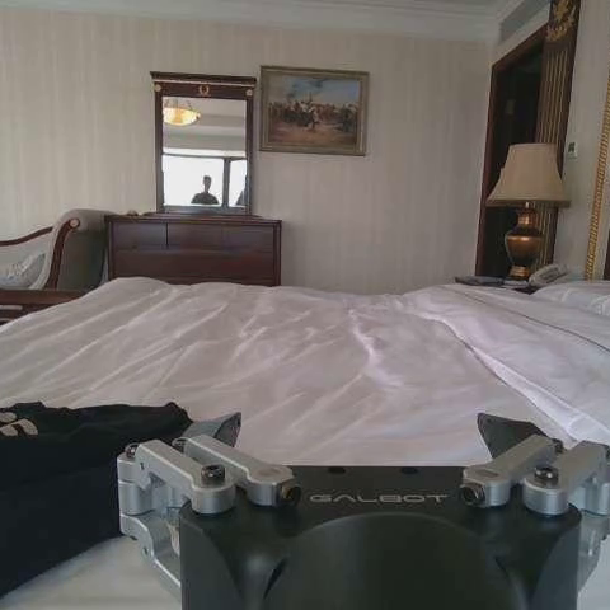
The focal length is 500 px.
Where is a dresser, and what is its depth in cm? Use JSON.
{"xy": [178, 248], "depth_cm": 326.8}
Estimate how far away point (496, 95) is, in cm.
366.2
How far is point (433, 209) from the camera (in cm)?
387.4
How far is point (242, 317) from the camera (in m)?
1.311
